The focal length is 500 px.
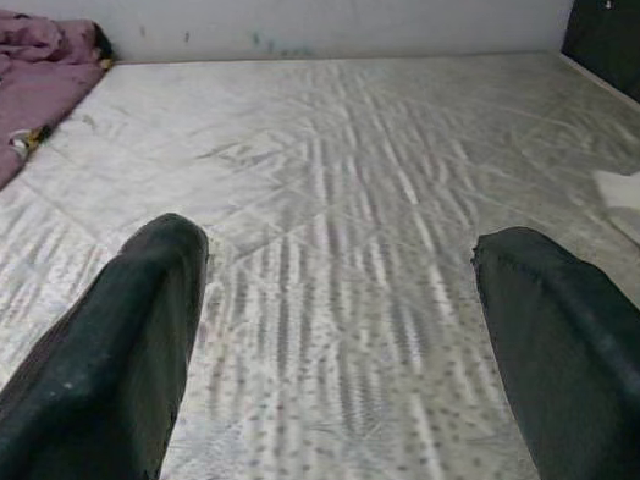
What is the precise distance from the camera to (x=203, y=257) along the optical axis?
0.102 metres

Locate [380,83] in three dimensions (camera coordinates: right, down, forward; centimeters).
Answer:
(14.5, -37.5, 118.1)

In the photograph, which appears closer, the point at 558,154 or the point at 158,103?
the point at 558,154

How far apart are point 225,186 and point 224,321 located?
0.995ft

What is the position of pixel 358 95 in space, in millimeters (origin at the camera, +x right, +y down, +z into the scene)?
(87, -328, 1121)

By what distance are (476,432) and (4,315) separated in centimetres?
55.6

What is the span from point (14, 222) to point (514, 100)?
3.308 ft

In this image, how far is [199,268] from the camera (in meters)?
0.100

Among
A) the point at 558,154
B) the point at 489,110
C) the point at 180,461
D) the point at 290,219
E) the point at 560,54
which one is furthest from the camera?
the point at 560,54

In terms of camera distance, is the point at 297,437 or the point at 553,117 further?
the point at 553,117

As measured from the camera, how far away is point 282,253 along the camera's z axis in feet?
2.251

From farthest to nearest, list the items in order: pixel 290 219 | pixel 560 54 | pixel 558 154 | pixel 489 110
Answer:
pixel 560 54 > pixel 489 110 > pixel 558 154 > pixel 290 219

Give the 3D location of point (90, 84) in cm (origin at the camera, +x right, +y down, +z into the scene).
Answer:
(-54.9, -37.2, 115.8)

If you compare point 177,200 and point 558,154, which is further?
point 558,154

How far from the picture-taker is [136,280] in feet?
0.237

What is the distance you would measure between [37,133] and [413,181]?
0.725 metres

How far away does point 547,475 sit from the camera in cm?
8.1

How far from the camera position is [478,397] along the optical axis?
1.679 ft

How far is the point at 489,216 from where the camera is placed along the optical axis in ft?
2.494

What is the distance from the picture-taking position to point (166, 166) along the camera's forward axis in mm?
876

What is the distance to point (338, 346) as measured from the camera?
561 mm

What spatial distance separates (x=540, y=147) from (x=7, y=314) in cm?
90.3

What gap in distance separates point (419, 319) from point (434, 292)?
5.2 cm
